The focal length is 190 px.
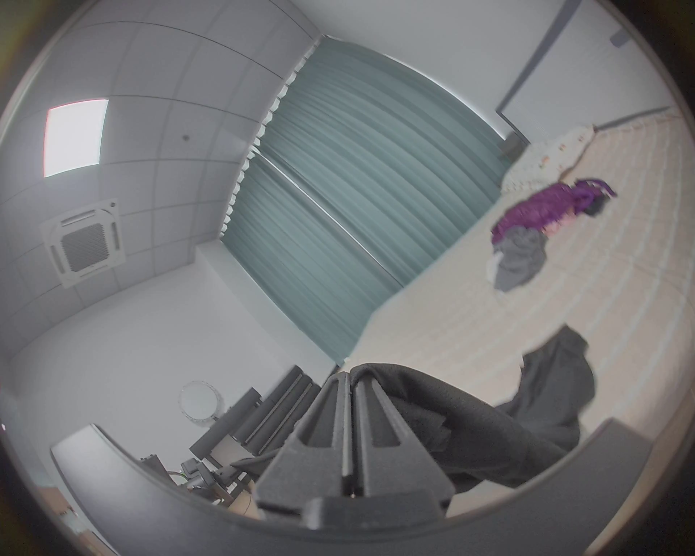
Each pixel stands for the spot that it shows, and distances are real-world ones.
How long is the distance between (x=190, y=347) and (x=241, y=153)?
2.598 meters

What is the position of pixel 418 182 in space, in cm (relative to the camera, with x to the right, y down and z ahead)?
(63.7, -85.6, 150.9)

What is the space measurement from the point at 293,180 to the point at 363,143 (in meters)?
0.894

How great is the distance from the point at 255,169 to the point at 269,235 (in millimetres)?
904

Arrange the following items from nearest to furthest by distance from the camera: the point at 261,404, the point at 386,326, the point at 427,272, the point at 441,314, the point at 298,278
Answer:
the point at 441,314 < the point at 386,326 < the point at 427,272 < the point at 261,404 < the point at 298,278

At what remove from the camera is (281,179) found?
2.002m

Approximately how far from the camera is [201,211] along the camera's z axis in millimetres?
2118

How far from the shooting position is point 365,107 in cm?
140.2

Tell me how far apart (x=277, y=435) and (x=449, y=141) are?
11.126 feet

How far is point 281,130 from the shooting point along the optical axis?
1.776 m

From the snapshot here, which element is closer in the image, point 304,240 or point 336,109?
point 336,109

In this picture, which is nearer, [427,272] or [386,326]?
[386,326]

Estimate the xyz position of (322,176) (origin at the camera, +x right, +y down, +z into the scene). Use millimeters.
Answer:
(-256, -1067, 1814)

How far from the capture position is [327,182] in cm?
182.0

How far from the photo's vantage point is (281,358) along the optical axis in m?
2.435

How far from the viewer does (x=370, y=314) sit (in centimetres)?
218.3

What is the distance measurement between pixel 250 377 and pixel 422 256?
100.68 inches

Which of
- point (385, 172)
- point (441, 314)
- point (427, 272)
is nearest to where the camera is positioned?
point (441, 314)

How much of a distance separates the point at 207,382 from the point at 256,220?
219.5cm

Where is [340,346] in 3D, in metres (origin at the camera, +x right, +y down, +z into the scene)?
(-0.094, 0.966, 2.568)

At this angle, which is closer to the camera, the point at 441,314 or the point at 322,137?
the point at 441,314

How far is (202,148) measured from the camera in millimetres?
1459

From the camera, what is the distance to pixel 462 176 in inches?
52.99
